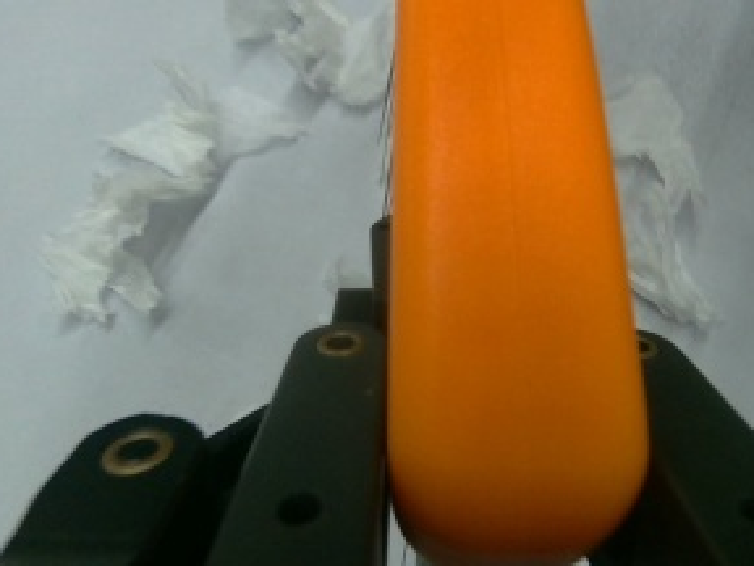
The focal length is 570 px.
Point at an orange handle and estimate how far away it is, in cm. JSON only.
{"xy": [519, 425], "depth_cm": 6.2}
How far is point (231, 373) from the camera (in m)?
0.190
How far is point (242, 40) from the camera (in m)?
0.252
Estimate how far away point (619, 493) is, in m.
0.062
